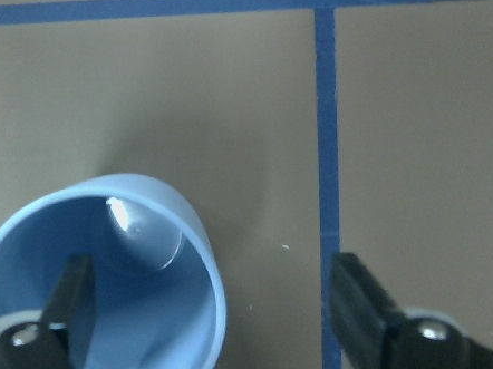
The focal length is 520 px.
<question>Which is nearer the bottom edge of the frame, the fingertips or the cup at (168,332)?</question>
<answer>The cup at (168,332)</answer>
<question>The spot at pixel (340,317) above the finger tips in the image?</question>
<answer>No</answer>
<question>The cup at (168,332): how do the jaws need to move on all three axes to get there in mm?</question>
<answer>Left: 14 millimetres, then down: 40 millimetres, then forward: 37 millimetres</answer>
